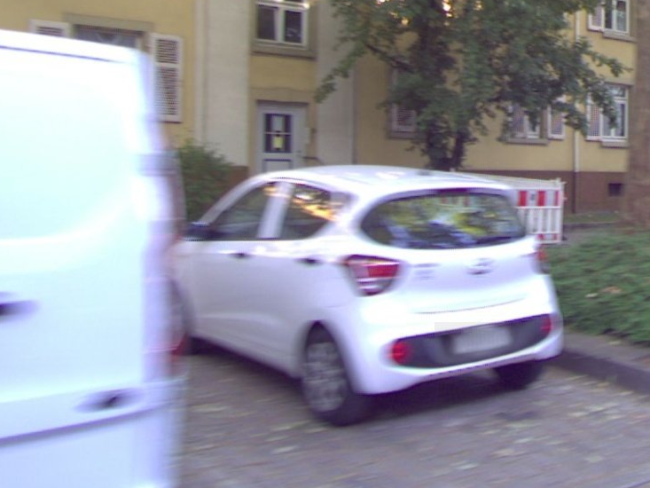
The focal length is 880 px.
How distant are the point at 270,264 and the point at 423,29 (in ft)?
39.4

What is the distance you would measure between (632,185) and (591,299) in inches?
64.8

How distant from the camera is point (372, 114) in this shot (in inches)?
778

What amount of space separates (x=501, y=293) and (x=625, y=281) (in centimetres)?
202

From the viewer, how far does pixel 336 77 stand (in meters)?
19.0

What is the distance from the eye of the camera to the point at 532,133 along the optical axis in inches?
876

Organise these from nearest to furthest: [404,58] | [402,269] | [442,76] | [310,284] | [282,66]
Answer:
[402,269]
[310,284]
[442,76]
[282,66]
[404,58]

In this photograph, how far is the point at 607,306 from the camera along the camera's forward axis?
6.89 m

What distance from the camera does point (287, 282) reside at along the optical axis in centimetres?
585

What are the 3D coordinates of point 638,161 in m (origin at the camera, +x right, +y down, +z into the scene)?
(2.94, -0.73, 7.96)

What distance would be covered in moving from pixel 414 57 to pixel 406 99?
154 centimetres

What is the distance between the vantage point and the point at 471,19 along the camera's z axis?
14977 mm

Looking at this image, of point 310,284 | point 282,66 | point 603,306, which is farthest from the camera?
point 282,66

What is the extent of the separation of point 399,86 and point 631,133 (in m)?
9.79

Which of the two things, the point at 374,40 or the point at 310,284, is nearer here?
the point at 310,284

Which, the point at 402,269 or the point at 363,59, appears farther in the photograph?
the point at 363,59

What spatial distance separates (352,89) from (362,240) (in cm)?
1431

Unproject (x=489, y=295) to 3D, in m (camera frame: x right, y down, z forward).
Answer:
(1.01, 0.32, 5.45)

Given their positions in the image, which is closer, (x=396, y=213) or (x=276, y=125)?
(x=396, y=213)

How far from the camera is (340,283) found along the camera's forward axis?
17.6 feet

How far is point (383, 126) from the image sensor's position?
19888 mm

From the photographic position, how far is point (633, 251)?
7.54 meters

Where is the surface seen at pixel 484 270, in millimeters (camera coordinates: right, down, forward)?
(979, 160, 5392)
